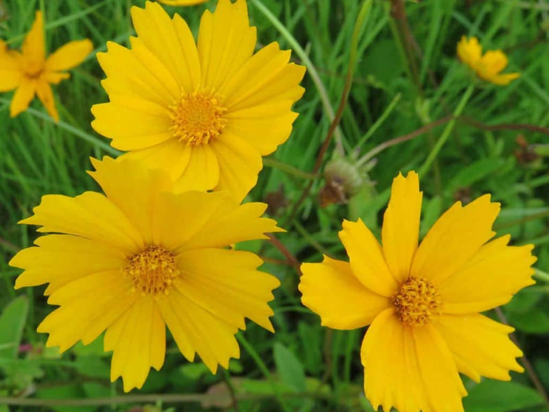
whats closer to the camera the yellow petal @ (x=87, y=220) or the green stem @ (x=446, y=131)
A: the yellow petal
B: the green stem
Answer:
A
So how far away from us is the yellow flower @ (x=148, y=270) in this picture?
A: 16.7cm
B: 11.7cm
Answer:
A
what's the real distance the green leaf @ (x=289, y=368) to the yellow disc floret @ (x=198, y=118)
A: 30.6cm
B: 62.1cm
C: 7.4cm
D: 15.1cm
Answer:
C
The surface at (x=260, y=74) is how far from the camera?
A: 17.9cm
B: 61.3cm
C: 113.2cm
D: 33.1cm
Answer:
A
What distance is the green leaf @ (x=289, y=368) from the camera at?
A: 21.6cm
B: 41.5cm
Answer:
A
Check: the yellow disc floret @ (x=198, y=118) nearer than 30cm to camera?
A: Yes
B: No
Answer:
A
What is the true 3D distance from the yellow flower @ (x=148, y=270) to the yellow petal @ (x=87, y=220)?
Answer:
1.7cm
